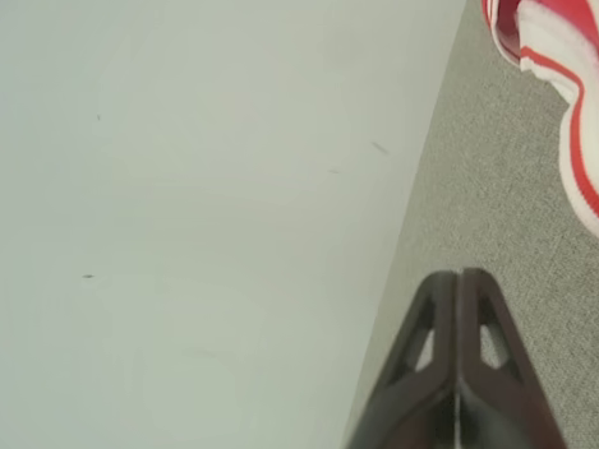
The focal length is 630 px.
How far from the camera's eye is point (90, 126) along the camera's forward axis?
1.815ft

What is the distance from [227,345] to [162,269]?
0.10 meters

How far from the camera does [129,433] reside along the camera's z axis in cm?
68.8

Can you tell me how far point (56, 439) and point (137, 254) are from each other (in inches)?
9.01

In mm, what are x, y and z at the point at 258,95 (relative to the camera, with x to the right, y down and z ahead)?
(-29, -102, 538)

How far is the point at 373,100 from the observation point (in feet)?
1.76

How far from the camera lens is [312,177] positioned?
0.57 meters

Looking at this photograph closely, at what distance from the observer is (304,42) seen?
519 mm

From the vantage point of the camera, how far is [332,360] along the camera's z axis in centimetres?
65.3

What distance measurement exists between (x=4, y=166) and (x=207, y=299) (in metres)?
0.19

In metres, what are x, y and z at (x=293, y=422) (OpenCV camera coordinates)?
(-0.007, 0.212, 0.688)

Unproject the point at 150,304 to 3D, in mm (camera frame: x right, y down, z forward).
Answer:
(-130, 74, 624)

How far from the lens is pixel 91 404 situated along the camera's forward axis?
2.205 ft

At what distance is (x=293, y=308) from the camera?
0.63m

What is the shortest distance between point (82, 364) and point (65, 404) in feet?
0.17

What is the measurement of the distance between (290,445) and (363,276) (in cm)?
22.3

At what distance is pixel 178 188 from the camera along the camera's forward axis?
57.5cm
